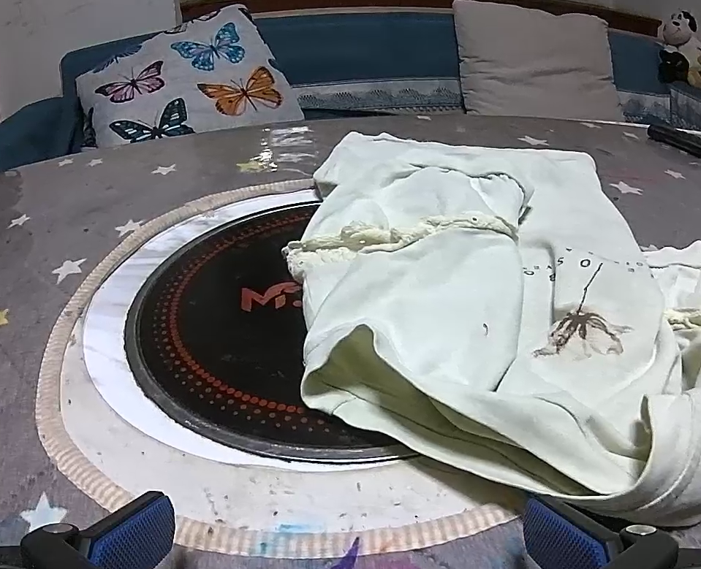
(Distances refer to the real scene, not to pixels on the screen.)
1. How far would I have to move to get from the spot at (479, 209) to the spot at (262, 79) in a straight line?
142.6 cm
2. camera to the spot at (262, 79) distance pls
156.8 cm
3. Looking at this photo, is the spot at (55, 16) or the spot at (479, 209) farther from where the picture was taken?
The spot at (55, 16)
